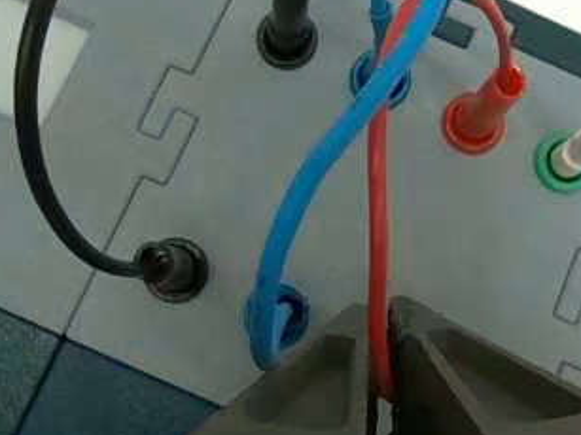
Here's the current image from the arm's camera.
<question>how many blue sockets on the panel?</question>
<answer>There are two blue sockets in view.</answer>
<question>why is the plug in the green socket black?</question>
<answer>It isn't black, the plug in the green socket is a whitish colour.</answer>
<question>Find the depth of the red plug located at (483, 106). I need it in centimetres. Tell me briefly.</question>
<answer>It's roughly 16.1cm from the lens.</answer>
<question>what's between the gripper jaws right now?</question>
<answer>a red cable</answer>
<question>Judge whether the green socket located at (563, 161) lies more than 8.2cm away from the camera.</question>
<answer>yes</answer>
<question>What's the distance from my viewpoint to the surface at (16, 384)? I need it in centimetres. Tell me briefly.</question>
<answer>I'd estimate 17.0cm.</answer>
